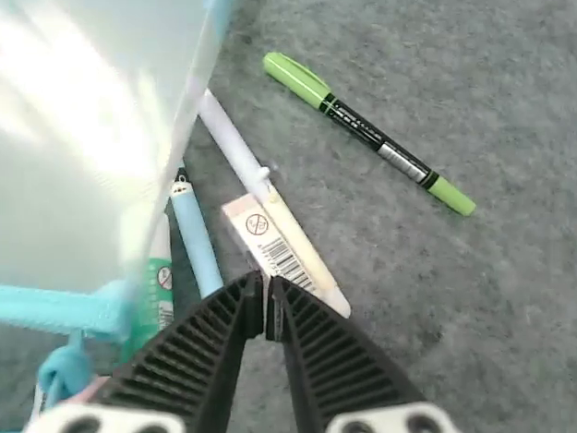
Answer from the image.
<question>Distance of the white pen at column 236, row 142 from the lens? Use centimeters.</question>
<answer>Maybe 20.4 centimeters.</answer>
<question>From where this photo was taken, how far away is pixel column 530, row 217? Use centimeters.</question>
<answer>Close to 23.2 centimeters.</answer>
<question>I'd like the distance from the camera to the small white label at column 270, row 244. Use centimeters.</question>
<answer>Close to 18.1 centimeters.</answer>
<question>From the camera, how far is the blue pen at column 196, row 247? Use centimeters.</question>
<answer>Roughly 18.1 centimeters.</answer>
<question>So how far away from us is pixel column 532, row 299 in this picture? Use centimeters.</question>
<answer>Close to 21.1 centimeters.</answer>
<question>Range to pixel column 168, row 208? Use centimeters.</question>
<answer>Depth: 19.4 centimeters.</answer>
